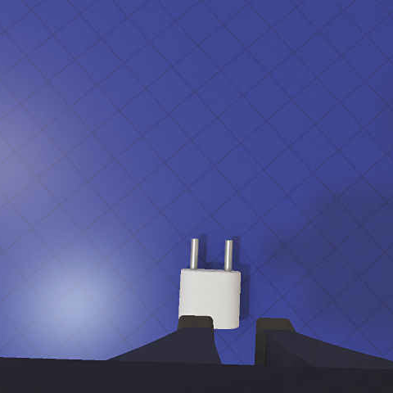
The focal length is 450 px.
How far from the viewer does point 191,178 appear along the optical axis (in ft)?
0.885

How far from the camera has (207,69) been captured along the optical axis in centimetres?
27.7

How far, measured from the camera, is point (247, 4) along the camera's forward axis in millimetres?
282

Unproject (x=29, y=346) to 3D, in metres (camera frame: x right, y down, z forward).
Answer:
(-0.094, 0.085, 0.259)

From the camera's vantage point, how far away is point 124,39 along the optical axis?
279mm

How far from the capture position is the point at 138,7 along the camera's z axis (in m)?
0.282

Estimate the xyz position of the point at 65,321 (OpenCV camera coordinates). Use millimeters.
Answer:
(-75, 71, 261)

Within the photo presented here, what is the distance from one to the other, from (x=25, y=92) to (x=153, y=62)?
0.079m

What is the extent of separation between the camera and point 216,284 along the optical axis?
0.238m

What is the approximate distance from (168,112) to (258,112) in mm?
55

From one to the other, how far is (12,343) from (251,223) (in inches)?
6.02

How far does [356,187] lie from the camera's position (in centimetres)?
27.0

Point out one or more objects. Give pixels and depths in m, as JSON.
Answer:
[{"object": "charger", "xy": [211, 290], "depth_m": 0.237}]

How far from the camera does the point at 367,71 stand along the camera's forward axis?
0.278 metres
